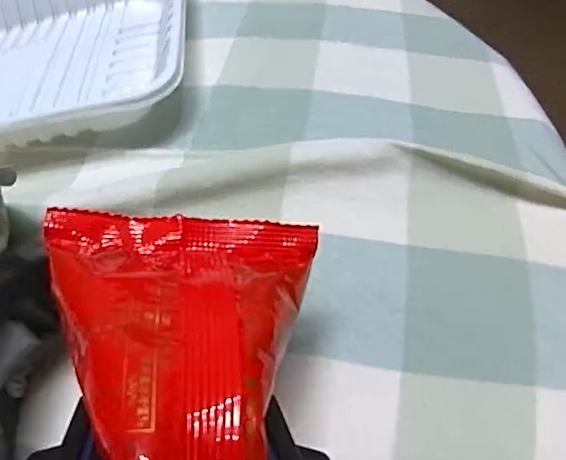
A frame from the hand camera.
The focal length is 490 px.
**Question:** The point at <159, 190> and the point at <230, 11>: which of them is farther from the lens? Answer in a sentence.
**Answer:** That's the point at <230, 11>.

**Question:** Is the point at <220, 99> nearer to the point the photo was taken from than the point at <288, 352>? (yes/no)
**Answer:** No

**Question:** Roughly how far is the point at <230, 11> from the point at <220, 99> in the actual scene? (in m) Tell me briefly.
**Answer:** About 0.105 meters, straight-line.

**Question:** Does the point at <177, 32> lie farther from the camera than the point at <307, 215>? (yes/no)
**Answer:** Yes

**Question:** Is the point at <356, 431> in excess of 0.32 meters from the lens? (yes/no)
**Answer:** No

